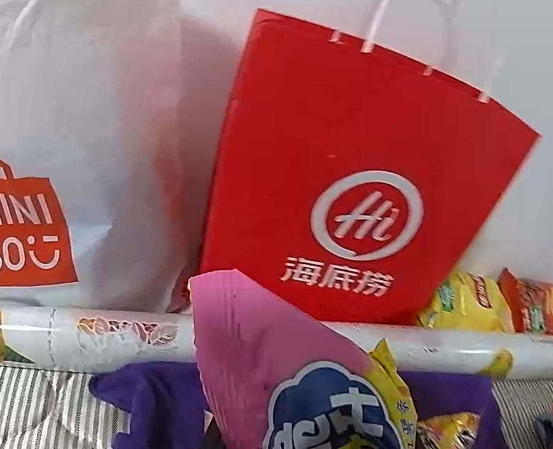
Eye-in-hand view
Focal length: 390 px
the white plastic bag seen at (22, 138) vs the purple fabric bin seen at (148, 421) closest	the white plastic bag
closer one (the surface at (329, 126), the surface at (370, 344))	the surface at (329, 126)
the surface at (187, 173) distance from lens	34.4 cm
